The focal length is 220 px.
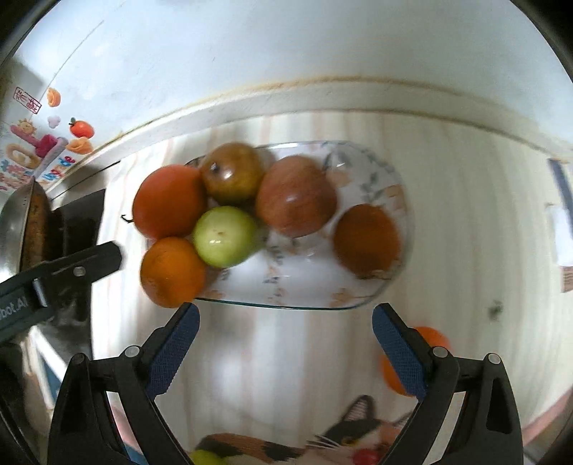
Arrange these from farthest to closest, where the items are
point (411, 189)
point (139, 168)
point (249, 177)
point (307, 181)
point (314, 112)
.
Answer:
point (139, 168) > point (314, 112) > point (411, 189) > point (249, 177) > point (307, 181)

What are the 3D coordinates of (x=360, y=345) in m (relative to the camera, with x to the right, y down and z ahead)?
(0.071, 0.098, 0.186)

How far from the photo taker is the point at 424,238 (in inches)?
7.64

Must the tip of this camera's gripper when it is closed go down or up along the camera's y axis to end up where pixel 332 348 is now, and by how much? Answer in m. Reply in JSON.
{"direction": "down", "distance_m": 0.065}

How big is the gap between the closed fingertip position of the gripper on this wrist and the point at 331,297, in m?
0.067

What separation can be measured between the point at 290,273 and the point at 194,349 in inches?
5.66

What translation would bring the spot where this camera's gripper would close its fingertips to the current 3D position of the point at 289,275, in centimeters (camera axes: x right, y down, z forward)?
(0.3, -0.5, 7.7)

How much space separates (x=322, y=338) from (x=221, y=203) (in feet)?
0.517

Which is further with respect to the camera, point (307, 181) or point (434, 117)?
point (434, 117)

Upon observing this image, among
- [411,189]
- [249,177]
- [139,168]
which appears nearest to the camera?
[249,177]

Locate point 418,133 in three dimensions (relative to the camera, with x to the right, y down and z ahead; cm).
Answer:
(16.8, -13.8, 21.8)

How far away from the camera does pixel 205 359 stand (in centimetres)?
21.2

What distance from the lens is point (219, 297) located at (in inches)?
7.74

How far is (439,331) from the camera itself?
17.0cm

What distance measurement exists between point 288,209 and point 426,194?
15.9 centimetres

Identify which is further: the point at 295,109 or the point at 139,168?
the point at 139,168

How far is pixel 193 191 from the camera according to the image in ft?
0.626

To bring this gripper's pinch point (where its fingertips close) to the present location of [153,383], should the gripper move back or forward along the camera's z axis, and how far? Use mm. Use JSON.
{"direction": "back", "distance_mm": 72}

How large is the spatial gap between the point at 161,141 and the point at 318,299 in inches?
13.46

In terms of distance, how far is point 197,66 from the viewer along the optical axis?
0.184 meters

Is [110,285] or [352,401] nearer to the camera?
[352,401]

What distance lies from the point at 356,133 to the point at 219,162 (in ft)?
0.546

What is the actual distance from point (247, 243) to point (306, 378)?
14.3 centimetres

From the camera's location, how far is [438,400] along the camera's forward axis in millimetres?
40

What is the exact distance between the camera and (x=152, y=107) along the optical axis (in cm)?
23.7

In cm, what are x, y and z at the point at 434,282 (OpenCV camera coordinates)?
(14.9, 4.0, 18.2)

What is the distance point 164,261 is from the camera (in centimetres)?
16.5
